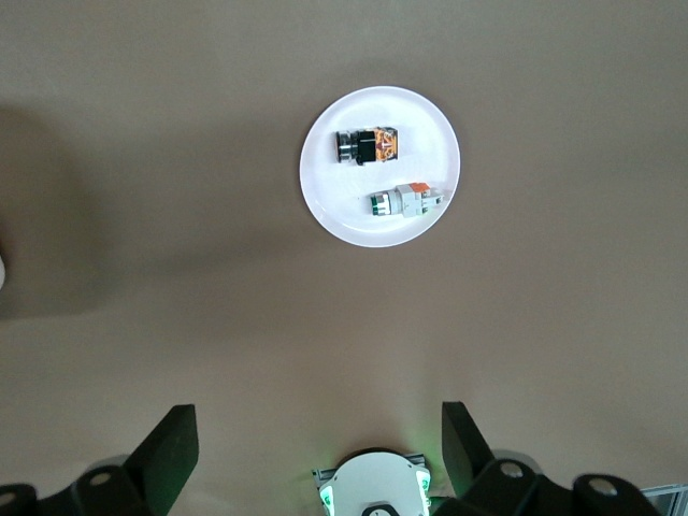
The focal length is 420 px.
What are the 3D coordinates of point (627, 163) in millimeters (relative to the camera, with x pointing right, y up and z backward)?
(347, 118, -510)

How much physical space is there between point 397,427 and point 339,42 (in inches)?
21.76

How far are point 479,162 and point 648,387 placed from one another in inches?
19.45

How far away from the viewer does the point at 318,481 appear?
0.700 m

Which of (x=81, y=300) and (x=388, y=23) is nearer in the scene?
(x=388, y=23)

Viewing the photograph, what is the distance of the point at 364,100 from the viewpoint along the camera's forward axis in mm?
453

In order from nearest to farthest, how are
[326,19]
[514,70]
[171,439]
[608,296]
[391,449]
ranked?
[171,439], [326,19], [514,70], [608,296], [391,449]

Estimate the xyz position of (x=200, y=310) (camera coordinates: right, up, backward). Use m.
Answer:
(-0.193, -0.067, -0.549)

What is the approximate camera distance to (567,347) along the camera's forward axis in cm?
62.2

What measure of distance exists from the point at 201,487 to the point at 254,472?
94 millimetres

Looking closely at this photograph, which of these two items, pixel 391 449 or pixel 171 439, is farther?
pixel 391 449

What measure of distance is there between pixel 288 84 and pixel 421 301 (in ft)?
1.052

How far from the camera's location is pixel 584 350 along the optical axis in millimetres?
627

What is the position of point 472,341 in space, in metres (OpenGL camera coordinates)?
(0.183, -0.119, -0.603)

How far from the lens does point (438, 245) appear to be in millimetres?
536

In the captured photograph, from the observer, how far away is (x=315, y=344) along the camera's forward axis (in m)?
0.584

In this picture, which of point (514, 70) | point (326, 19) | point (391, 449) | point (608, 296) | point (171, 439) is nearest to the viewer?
point (171, 439)

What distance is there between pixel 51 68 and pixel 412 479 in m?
0.732

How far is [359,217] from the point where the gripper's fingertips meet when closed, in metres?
0.364

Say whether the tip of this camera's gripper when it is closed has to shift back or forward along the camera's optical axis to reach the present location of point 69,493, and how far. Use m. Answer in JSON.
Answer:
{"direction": "back", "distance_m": 0.065}

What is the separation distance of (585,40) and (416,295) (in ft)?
1.150

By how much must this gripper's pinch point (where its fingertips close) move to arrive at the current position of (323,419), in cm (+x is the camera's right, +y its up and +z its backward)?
(-2.5, -18.9, -48.0)

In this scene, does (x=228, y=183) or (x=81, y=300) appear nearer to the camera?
(x=228, y=183)

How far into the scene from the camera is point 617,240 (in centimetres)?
55.3

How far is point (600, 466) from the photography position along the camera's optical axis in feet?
2.431

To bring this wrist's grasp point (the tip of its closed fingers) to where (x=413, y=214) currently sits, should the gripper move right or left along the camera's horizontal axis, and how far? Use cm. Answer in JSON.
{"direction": "right", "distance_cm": 8.7}

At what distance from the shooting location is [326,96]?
1.486ft
